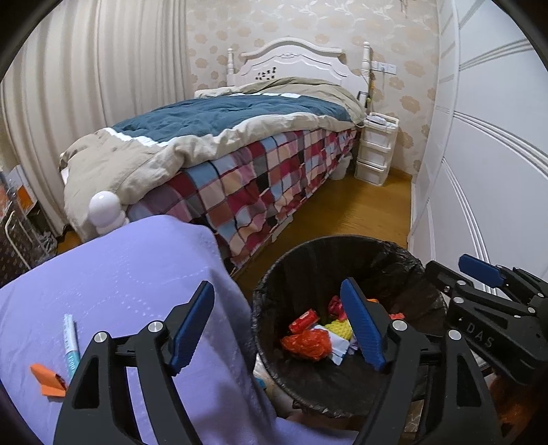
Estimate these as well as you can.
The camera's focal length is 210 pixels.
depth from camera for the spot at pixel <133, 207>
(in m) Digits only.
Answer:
0.329
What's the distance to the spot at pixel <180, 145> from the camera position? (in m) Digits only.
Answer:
0.364
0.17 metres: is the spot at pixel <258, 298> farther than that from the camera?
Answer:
Yes.
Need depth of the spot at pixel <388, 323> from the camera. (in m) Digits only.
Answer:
0.073
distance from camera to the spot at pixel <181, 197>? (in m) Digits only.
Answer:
0.406
